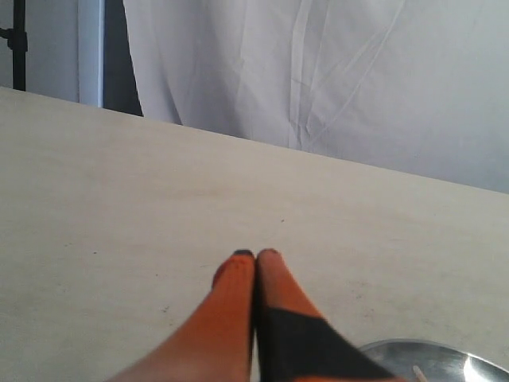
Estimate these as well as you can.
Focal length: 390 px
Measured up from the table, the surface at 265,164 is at 0.000 metres.
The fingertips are 0.187 metres off the table.
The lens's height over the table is 0.269 metres.
